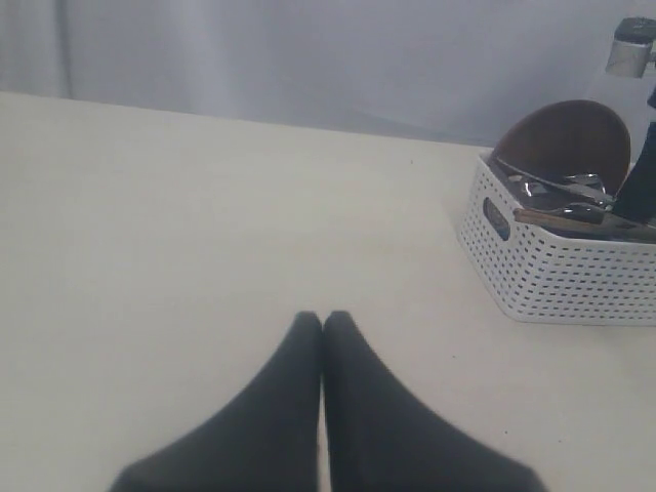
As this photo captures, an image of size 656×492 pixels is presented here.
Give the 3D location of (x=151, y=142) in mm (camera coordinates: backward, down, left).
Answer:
(-584, -93, 202)

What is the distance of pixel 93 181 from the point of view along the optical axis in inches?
19.66

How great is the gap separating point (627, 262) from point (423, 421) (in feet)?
1.229

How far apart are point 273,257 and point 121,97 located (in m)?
0.457

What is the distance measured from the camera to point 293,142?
65.1 cm

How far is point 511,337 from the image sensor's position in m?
0.402

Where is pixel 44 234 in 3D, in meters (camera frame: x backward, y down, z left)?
(-0.422, 0.009, 0.233)

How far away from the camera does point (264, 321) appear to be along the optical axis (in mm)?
375

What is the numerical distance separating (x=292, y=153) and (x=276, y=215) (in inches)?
5.87

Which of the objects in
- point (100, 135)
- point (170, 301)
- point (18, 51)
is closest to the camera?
point (170, 301)

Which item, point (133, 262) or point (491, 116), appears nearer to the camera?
point (133, 262)

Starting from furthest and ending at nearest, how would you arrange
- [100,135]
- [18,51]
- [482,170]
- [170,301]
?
[18,51]
[100,135]
[482,170]
[170,301]

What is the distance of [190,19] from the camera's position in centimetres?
69.6

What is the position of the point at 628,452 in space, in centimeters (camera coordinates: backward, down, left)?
(-33.1, 14.9, -19.7)

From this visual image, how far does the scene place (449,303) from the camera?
425 mm

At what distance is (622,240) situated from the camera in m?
0.374

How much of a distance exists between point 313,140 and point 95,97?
342 millimetres

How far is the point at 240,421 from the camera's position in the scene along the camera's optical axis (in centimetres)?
6.9

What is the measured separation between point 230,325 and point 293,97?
47.9 cm

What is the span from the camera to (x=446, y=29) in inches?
28.32

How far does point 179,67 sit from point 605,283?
0.605 m

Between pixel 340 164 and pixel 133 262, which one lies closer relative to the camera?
pixel 133 262
